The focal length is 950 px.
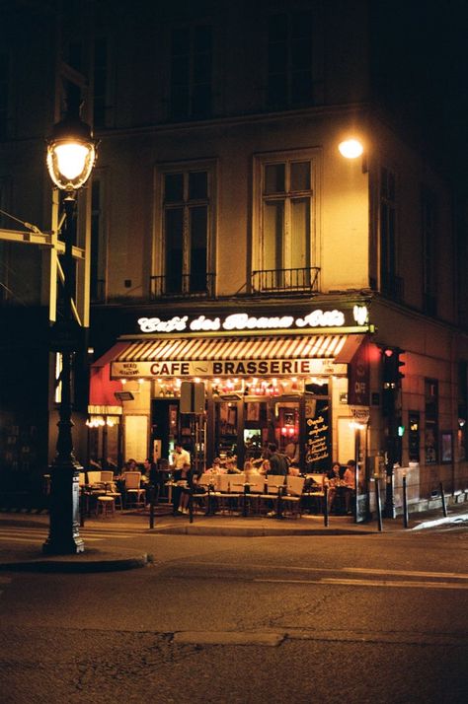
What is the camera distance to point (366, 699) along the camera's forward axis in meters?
6.17

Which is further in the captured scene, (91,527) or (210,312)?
(210,312)

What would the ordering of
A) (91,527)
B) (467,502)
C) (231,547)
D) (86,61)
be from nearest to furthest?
(231,547), (91,527), (86,61), (467,502)

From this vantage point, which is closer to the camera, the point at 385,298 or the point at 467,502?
the point at 385,298

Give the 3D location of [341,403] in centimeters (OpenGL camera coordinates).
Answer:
(250, -121, -2216)

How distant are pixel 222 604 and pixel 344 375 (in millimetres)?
12778

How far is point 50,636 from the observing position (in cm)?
797

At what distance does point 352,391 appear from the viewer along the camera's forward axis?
20.5 meters

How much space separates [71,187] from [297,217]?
1043 centimetres

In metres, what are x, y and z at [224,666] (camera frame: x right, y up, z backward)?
(-0.07, -2.33, -7.04)

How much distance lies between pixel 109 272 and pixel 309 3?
27.4 ft

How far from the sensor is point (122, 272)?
24.6m

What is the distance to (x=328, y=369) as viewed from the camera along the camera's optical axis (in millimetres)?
21797

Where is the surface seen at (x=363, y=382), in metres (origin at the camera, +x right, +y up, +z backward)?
(2.91, -0.67, -21.31)

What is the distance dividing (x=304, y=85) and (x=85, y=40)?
5337 millimetres

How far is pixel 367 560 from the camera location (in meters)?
13.3

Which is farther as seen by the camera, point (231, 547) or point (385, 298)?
point (385, 298)

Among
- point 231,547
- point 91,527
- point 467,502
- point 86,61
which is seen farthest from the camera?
point 467,502

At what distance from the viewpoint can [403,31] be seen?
25.8 m

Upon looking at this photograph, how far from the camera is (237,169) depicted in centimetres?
2359

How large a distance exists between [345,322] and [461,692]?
1580 centimetres

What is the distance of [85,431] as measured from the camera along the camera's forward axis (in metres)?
22.9

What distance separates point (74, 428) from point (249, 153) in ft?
26.1
